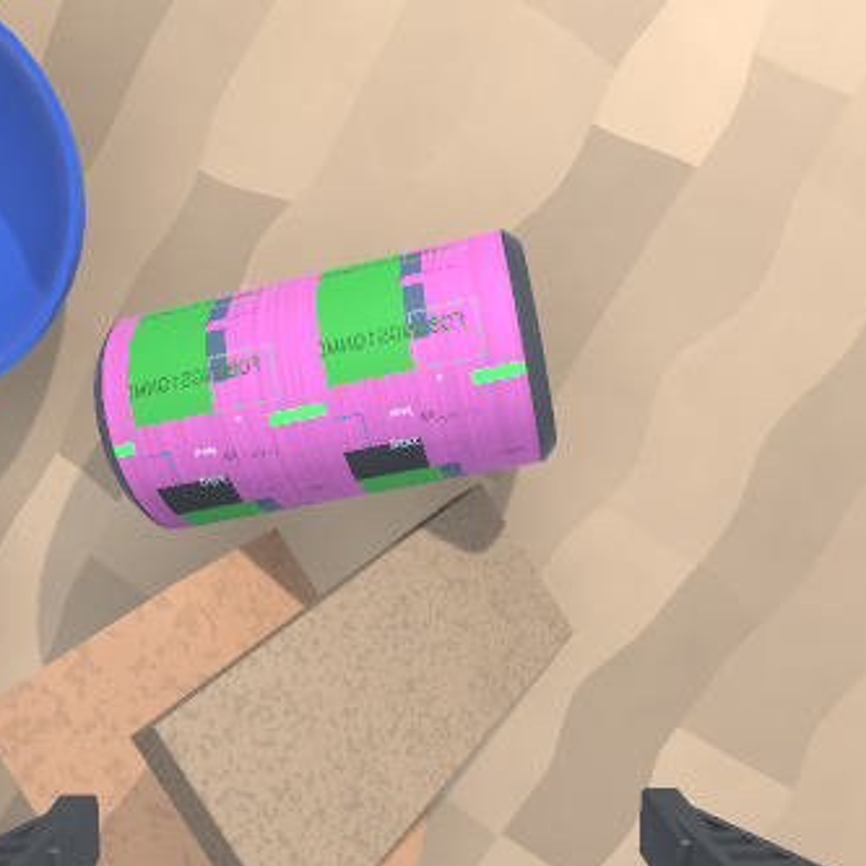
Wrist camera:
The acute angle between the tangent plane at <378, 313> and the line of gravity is 63°.
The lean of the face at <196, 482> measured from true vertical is 54°.
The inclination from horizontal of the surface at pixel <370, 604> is 56°.
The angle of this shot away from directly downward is 6°.
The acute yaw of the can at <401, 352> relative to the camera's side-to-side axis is 11°.
